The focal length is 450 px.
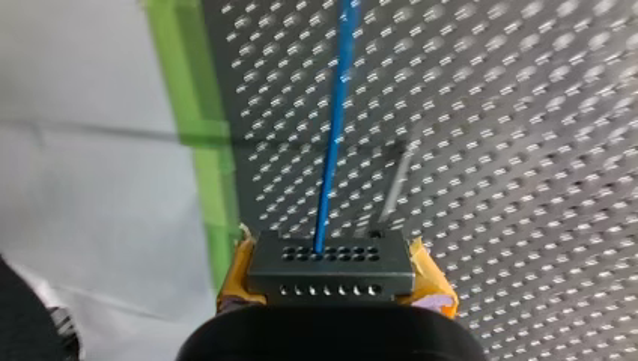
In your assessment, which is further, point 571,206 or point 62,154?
point 62,154

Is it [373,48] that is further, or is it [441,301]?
[373,48]

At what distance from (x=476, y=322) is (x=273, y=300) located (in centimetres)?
34.0

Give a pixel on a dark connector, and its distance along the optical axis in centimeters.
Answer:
(331, 265), 11.1 centimeters

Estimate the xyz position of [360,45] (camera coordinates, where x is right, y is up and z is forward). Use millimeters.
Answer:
(28, 105, 322)

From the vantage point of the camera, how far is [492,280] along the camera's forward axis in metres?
0.38

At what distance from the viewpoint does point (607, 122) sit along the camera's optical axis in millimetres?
297

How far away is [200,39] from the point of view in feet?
1.17

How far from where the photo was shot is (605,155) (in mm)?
306

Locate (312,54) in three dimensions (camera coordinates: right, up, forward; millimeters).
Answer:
(-7, 102, 335)

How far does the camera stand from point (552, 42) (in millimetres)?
285

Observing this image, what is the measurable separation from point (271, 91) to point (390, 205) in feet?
0.44

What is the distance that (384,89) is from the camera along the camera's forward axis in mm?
332

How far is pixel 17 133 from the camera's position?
1.575 feet

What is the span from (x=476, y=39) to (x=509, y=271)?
0.614 ft

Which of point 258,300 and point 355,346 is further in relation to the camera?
point 258,300

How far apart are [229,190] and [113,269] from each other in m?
0.22

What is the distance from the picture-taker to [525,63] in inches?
11.63
